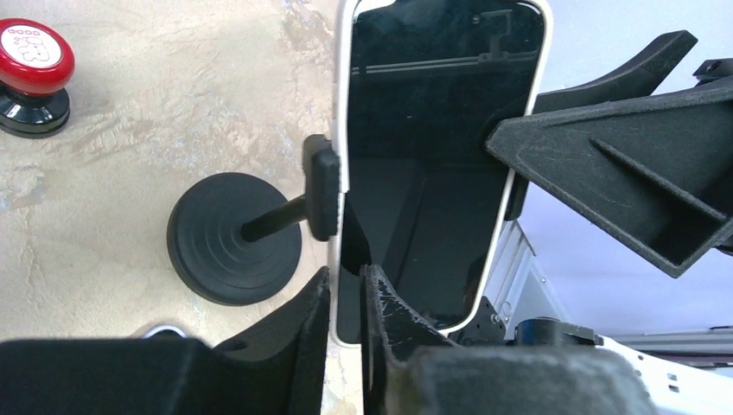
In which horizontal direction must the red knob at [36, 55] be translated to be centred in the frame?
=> Right.
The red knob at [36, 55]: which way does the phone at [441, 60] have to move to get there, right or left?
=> Left.
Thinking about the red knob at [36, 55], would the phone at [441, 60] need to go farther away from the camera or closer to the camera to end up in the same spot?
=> Farther.
